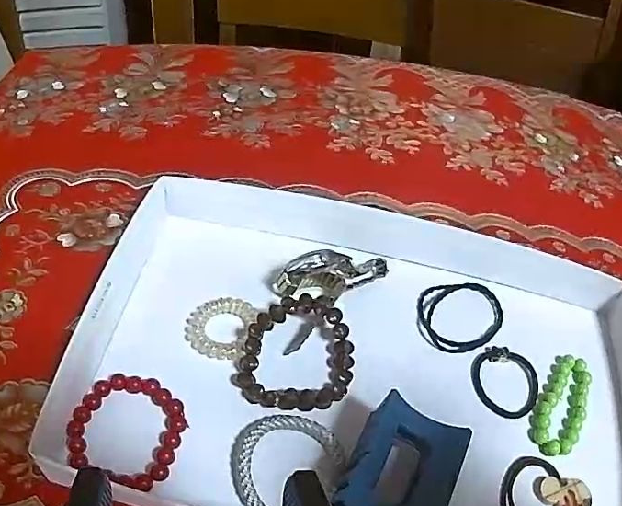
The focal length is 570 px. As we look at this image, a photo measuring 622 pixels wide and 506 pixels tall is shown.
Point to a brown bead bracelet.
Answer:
[296, 352]

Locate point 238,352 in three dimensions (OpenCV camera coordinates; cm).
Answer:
(-4.1, 5.6, 31.3)

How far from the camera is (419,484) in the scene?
0.24m

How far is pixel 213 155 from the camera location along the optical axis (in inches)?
17.58

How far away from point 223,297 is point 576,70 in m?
0.92

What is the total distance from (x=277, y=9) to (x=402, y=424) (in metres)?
0.88

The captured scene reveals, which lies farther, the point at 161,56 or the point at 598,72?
the point at 598,72

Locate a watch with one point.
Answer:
(326,274)

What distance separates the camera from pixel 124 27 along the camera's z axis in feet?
3.78

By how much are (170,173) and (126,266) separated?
0.396ft

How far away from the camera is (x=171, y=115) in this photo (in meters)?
0.48

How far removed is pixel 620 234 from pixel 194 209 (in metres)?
0.37

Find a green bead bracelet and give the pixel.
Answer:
(560, 403)

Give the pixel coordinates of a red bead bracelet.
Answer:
(125, 431)

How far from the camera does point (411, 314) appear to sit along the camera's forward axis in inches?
13.91

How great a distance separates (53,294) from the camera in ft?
1.07

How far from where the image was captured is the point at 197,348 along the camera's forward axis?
0.31 metres

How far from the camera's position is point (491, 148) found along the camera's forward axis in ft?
1.70

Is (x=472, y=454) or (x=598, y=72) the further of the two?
(x=598, y=72)

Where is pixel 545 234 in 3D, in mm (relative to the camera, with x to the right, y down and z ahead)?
(194, -22, 440)

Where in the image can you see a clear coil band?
(200, 330)

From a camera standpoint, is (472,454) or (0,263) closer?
(472,454)
